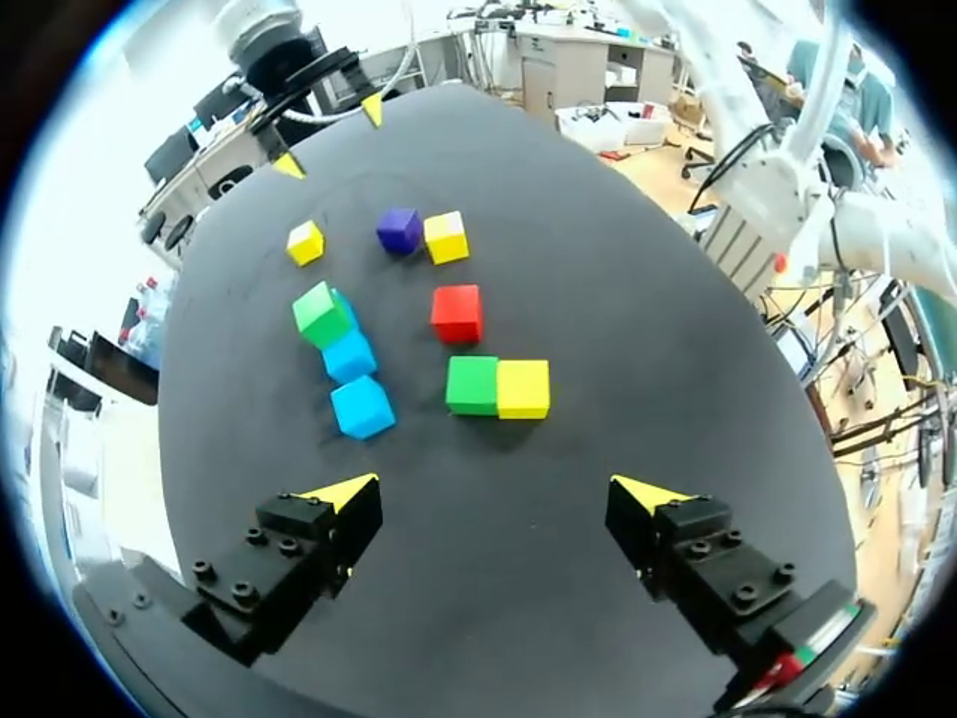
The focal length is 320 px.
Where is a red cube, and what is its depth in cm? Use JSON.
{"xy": [456, 305], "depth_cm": 21.2}
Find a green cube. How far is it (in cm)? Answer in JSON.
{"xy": [470, 392], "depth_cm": 18.8}
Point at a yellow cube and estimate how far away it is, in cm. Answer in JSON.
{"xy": [524, 389], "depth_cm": 18.6}
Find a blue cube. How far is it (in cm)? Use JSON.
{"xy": [361, 403], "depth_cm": 19.0}
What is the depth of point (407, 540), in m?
0.181
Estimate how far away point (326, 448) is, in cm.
21.0
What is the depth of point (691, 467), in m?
0.183
